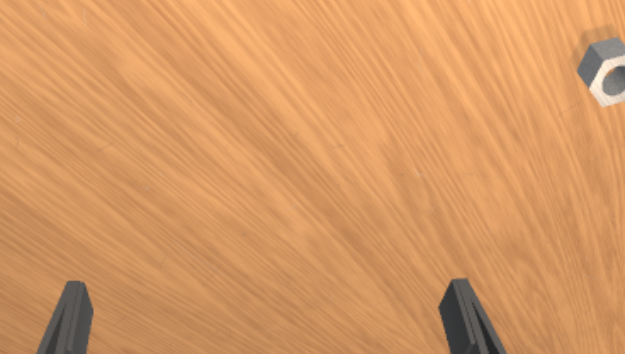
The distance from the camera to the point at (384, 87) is 0.231 m.
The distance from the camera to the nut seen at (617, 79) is 0.229 m.
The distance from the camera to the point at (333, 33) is 0.211 m.
